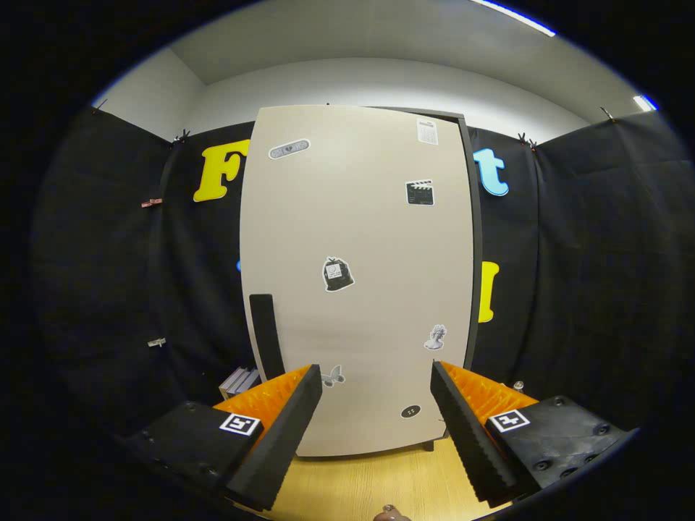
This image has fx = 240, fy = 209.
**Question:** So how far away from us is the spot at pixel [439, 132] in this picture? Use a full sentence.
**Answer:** From where the picture was taken, the spot at pixel [439, 132] is about 319 millimetres away.

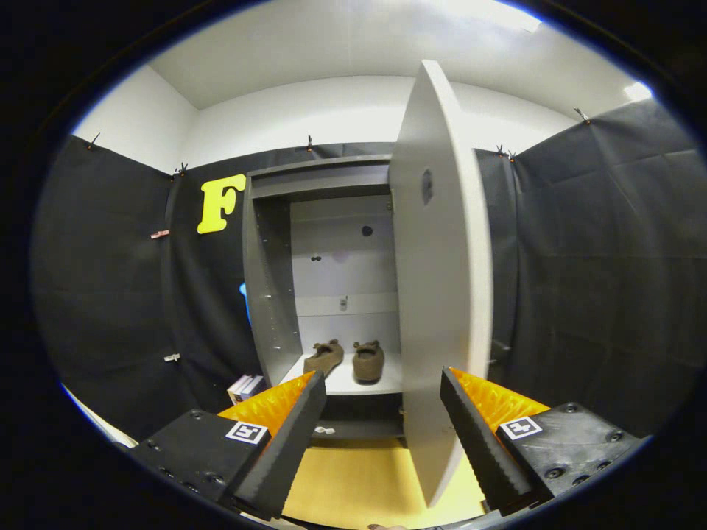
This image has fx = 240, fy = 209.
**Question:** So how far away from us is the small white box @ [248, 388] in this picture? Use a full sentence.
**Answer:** From where the picture was taken, the small white box @ [248, 388] is about 617 millimetres away.

